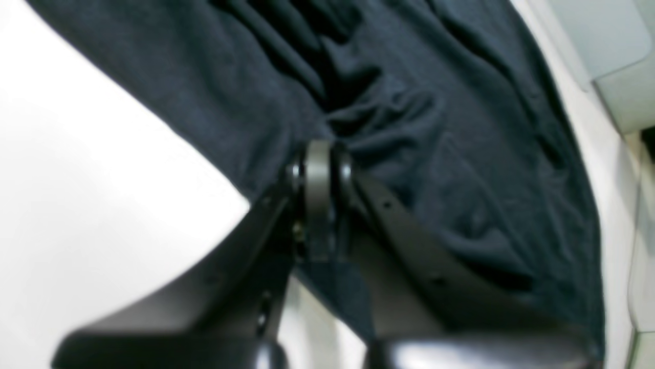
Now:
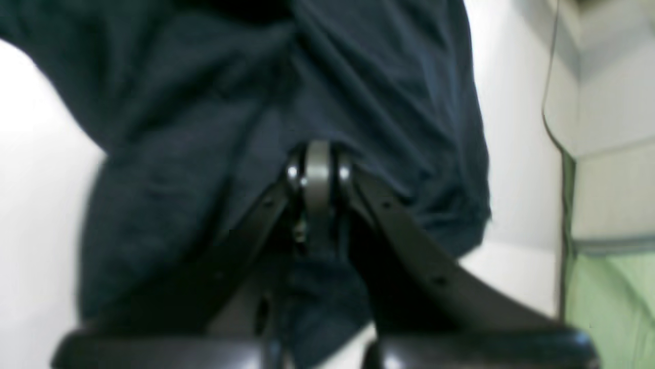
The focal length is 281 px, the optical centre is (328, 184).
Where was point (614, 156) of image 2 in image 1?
out of view
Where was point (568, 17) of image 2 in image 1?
[647, 183]
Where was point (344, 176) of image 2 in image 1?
on the gripper
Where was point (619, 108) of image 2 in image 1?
out of view
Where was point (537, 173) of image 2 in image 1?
[618, 342]
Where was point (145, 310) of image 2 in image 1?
on the gripper
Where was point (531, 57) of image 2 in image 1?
[619, 225]
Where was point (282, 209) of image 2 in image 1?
on the gripper
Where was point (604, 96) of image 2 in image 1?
out of view
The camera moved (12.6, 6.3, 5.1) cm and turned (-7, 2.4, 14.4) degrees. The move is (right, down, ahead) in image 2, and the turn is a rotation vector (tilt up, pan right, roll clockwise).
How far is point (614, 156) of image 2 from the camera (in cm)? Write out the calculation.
In image 1: out of view, so can't triangulate
Depth ≈ 26.8 cm
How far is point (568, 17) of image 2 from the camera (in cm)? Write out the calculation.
In image 1: (647, 183)
Lens distortion: too large to triangulate
Depth ≈ 41.0 cm
